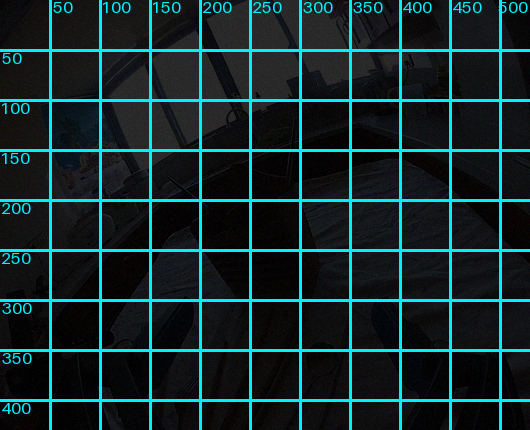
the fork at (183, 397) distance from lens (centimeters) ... 20
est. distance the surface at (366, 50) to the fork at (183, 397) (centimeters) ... 231
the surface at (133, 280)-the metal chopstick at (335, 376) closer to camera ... metal chopstick at (335, 376)
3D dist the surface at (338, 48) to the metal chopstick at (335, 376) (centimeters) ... 214
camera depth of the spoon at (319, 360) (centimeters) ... 20
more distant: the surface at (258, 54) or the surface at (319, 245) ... surface at (258, 54)
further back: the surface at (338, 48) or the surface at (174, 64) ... surface at (174, 64)
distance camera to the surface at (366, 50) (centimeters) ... 146
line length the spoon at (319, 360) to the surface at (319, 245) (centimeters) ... 22
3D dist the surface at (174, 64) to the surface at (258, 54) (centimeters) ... 84
